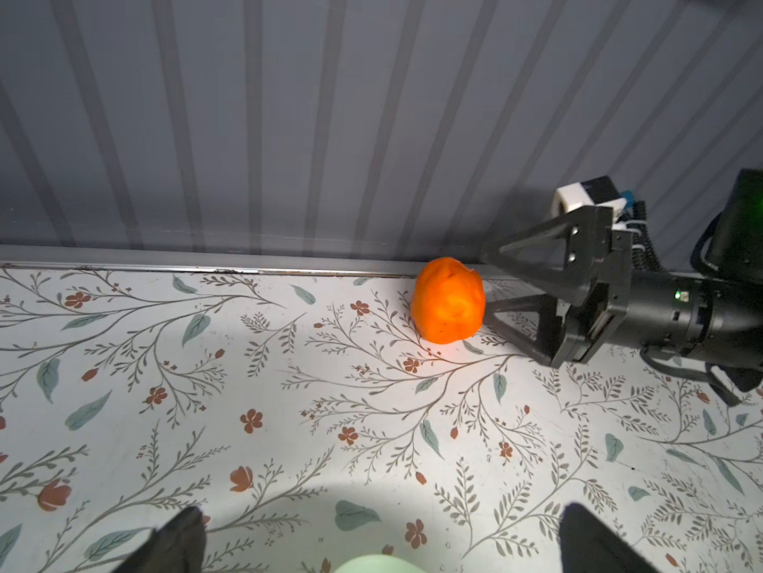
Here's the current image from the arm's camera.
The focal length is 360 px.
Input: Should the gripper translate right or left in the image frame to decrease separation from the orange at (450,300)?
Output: Right.
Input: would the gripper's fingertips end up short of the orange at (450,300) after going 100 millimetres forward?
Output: Yep.
